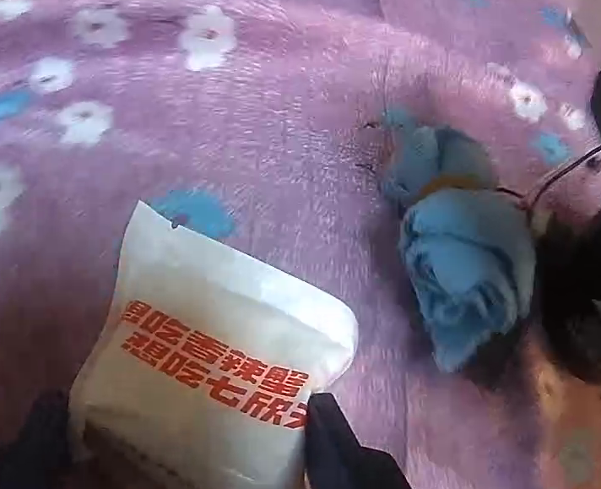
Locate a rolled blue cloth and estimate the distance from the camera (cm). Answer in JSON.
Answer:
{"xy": [464, 258], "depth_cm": 13.7}

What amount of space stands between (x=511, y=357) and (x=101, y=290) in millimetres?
132

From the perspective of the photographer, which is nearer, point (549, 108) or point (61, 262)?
point (61, 262)

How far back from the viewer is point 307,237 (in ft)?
0.541

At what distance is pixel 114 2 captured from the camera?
165 mm

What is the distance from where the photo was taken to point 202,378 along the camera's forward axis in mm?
118

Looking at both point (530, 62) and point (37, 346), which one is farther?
point (530, 62)

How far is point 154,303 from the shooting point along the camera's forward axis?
0.128 metres

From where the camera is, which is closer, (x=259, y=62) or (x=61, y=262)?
(x=61, y=262)

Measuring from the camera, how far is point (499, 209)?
0.474 feet

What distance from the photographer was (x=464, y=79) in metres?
0.230

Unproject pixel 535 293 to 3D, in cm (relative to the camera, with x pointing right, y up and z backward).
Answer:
(9.1, -1.7, -18.4)

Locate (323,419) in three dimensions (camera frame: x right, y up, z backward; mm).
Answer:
(6, -38, -109)

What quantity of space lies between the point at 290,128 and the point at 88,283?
0.093 meters

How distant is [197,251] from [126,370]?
0.039 m

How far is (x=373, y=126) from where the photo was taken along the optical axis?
202 mm

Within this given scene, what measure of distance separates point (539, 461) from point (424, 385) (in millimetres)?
52

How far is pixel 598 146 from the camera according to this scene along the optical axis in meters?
0.252
